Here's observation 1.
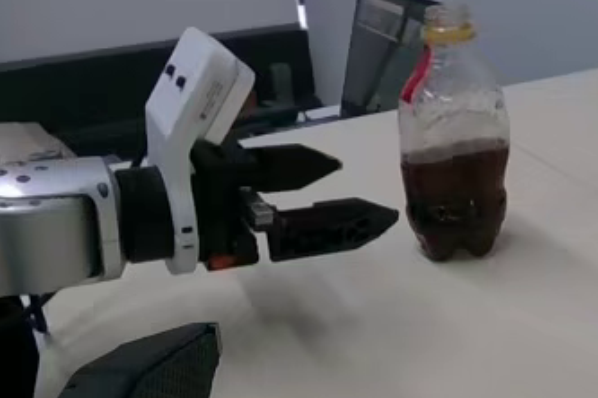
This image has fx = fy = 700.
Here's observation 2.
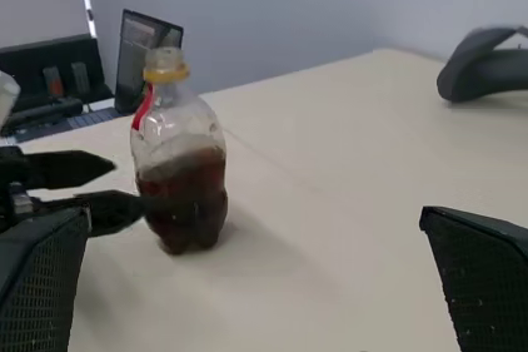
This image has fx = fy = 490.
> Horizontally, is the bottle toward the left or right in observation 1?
right
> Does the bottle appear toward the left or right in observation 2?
left
